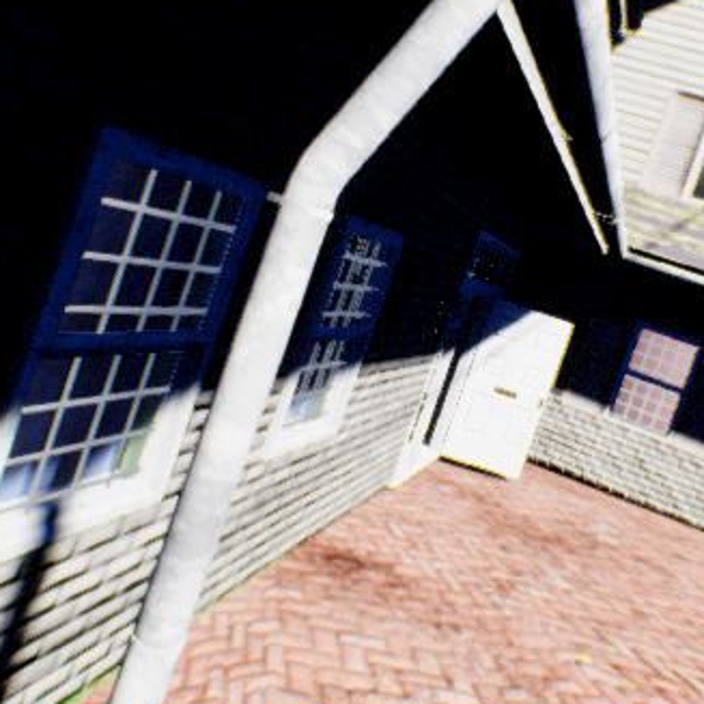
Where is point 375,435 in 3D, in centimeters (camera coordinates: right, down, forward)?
(26, 74, 652)

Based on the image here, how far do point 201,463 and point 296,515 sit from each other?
3.95 meters

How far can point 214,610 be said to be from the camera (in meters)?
4.74

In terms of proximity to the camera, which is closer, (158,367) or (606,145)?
(606,145)

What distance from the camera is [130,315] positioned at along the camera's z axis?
3.34 m

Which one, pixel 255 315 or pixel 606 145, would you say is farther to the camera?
pixel 606 145

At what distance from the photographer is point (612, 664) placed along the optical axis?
5.29 m

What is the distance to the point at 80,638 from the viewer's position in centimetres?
355

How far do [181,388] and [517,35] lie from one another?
2215mm

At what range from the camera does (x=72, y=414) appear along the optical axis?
328 centimetres

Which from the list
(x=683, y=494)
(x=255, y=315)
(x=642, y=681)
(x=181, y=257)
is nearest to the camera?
(x=255, y=315)

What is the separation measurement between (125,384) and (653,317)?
839 centimetres

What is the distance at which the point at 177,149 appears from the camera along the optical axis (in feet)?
8.78

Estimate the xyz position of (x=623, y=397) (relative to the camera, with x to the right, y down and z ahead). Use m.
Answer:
(5.66, 0.92, 13.73)

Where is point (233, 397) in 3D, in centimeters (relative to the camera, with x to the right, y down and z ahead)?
(-24, 9, 157)

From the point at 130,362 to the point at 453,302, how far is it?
432 cm

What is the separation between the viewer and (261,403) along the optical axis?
1.60m

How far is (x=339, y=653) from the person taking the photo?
4.59 m

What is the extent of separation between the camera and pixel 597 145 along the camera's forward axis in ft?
9.93

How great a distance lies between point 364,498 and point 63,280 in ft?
16.1

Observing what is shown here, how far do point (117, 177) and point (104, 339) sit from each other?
0.68m

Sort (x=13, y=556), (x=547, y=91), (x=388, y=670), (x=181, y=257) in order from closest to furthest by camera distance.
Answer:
(x=547, y=91), (x=13, y=556), (x=181, y=257), (x=388, y=670)
